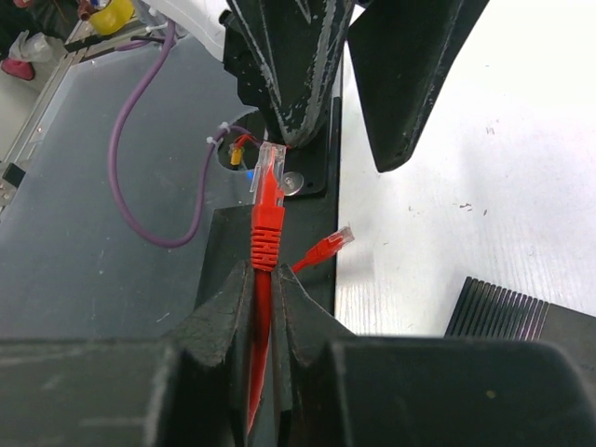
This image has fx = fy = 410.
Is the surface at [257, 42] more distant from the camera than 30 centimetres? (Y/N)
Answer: N
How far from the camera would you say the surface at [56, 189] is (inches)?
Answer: 22.2
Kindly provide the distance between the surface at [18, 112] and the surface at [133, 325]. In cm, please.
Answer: 244.4
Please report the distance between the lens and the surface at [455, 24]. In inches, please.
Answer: 5.5
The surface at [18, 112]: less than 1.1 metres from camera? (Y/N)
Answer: N
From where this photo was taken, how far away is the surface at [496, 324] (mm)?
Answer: 267
